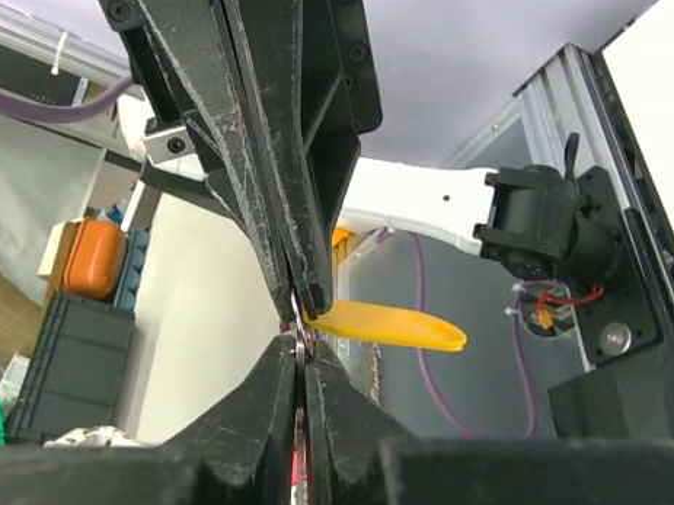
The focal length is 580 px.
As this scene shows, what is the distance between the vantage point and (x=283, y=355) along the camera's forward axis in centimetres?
12.4

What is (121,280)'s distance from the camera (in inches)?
102.30

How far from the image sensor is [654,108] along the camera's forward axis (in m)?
0.569

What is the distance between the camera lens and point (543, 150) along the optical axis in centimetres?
68.7

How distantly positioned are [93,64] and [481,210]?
0.496m

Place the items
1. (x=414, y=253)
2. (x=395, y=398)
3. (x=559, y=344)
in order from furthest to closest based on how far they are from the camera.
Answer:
(x=414, y=253) → (x=395, y=398) → (x=559, y=344)

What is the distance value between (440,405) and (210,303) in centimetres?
217.0

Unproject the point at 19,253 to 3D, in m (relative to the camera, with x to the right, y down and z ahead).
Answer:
(-1.513, 0.006, 2.654)

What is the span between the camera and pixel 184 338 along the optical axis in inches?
100.75

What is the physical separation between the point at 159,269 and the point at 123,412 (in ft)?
2.406

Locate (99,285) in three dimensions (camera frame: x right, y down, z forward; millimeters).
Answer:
(-1032, 145, 2440)

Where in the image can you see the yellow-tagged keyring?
[385,325]

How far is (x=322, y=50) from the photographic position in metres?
0.169

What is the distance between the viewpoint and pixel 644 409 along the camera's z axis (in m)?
0.473

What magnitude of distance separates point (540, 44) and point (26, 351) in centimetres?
224.2

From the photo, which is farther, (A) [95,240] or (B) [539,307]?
(A) [95,240]

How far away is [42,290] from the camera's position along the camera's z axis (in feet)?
8.474
